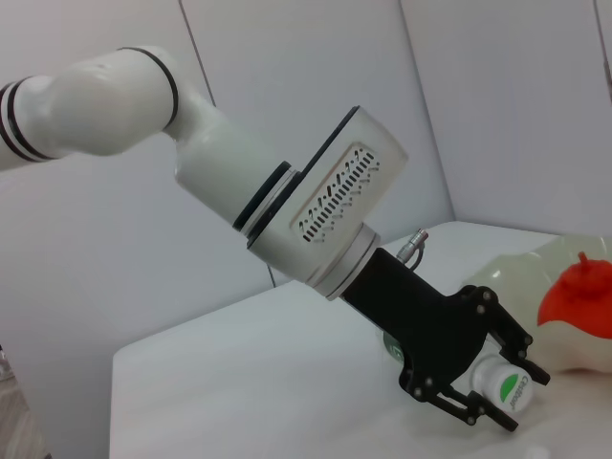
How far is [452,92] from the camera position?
2.895 feet

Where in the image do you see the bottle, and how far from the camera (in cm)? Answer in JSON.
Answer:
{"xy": [508, 384], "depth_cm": 39.0}

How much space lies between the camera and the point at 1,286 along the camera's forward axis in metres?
0.799

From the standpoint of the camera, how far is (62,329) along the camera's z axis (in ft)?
2.724

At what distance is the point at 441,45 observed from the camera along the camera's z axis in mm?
867

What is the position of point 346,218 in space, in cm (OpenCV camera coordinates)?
(2.2, -0.8, 37.0)

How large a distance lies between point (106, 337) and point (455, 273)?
505 mm

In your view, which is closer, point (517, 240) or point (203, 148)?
point (203, 148)

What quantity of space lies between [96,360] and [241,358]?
0.294 metres

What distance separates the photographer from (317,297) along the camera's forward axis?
2.654 ft

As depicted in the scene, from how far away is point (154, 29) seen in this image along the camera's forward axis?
0.828 meters

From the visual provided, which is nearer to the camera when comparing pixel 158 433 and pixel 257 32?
pixel 158 433

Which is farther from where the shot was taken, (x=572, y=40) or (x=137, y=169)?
(x=137, y=169)

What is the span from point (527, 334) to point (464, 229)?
52.2cm

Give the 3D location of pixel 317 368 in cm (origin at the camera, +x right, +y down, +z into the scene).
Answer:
(0.6, 14.0, 58.7)

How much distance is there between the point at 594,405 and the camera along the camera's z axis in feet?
1.314

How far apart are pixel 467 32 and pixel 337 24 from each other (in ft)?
0.692

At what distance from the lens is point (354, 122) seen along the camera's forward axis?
0.367m
